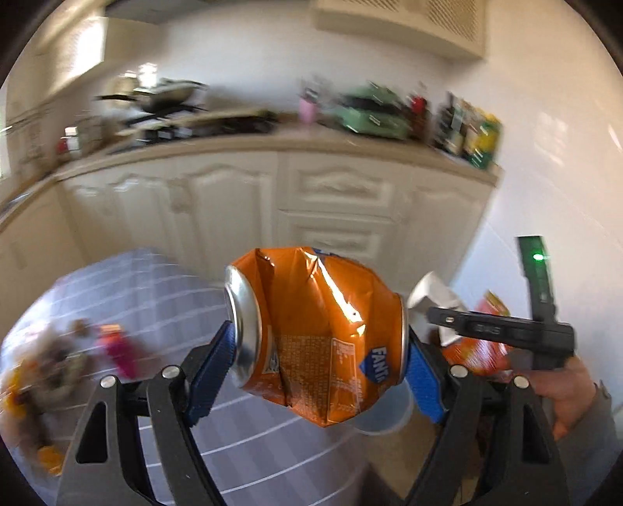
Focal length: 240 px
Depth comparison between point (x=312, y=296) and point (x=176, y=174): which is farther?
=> Point (x=176, y=174).
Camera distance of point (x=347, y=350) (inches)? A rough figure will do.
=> 4 inches.
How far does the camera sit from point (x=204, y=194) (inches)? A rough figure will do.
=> 30 inches.
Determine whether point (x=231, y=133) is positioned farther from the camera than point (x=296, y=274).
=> Yes.
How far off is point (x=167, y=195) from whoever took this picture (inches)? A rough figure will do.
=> 30 inches.
